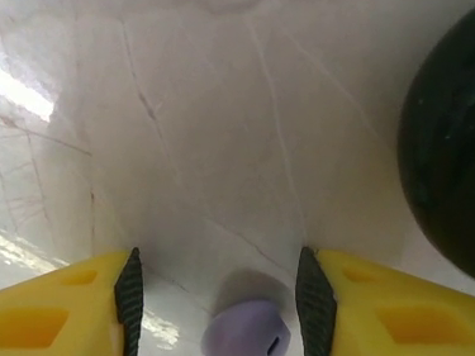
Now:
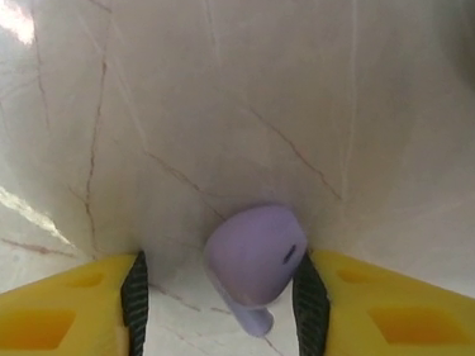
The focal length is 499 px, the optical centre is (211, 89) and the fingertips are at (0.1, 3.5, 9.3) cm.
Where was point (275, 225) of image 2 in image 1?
[254, 317]
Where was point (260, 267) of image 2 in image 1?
out of view
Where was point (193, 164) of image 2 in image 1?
[177, 268]
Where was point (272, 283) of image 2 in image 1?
out of view
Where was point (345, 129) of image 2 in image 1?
[297, 230]
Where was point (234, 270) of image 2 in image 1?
out of view
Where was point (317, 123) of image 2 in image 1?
[272, 227]
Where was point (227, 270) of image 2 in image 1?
out of view
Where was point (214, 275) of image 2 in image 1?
out of view
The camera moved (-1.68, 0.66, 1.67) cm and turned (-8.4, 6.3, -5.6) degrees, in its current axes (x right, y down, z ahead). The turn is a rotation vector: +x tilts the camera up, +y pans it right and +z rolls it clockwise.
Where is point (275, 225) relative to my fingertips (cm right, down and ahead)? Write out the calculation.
In image 1: (254, 317)
Lens distortion: small
Corrected for the turn = (254, 317) rotated by (8.4, -6.3, 5.6) degrees = (180, 234)
Disparity in x = 180 - 275 = -95 px
Pixels from centre = 180 - 211 = -31 px
Depth = (focal length * move right - pixels from centre * move ahead) / disparity = (499 * (-1.68) - (-31) * 1.67) / (-95) = (-838.32 - (-51.77)) / (-95) = -786.55 / (-95) = 8.3 cm
Right of the camera = (x - centre x) * depth / focal length = (275 - 211) * 8.3 / 499 = 1.1 cm
Down from the camera = (y - centre y) * depth / focal length = (225 - 89) * 8.3 / 499 = 2.3 cm
Offset = (right, down, depth) - fingertips = (1.1, 2.3, 8.3) - (0.1, 3.5, 9.3) = (1.0, -1.2, -1.0) cm
Between the fingers? maybe
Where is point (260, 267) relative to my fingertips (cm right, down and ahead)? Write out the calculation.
In image 1: out of view, so can't triangulate
Depth: about 8.2 cm
Right of the camera = (x - centre x) * depth / focal length = (260 - 211) * 8.2 / 499 = 0.8 cm
Down from the camera = (y - centre y) * depth / focal length = (267 - 89) * 8.2 / 499 = 2.9 cm
Offset = (right, down, depth) - fingertips = (0.8, 2.9, 8.2) - (0.1, 3.5, 9.3) = (0.7, -0.6, -1.1) cm
Between the fingers? yes
